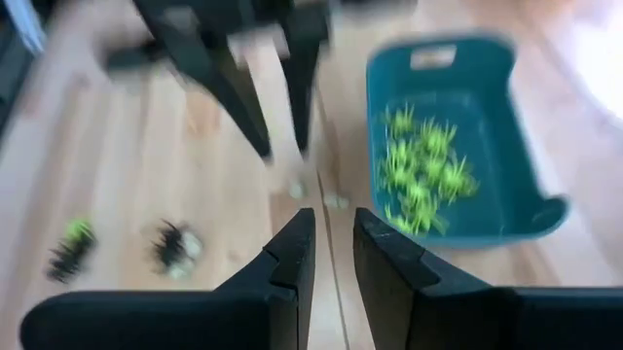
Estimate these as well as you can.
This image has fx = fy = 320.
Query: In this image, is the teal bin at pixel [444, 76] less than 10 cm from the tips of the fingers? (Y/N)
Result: N
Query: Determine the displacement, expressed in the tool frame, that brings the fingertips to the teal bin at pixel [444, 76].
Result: right: 10.2 cm, up: 3.8 cm and forward: 18.0 cm
